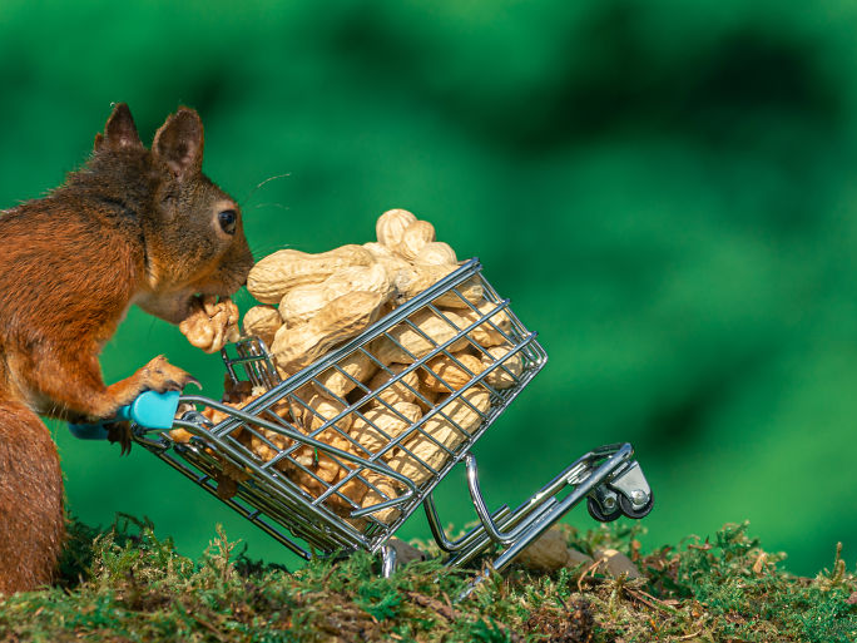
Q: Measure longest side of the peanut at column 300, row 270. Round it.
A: 0.04 meters
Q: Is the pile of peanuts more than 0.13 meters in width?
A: No
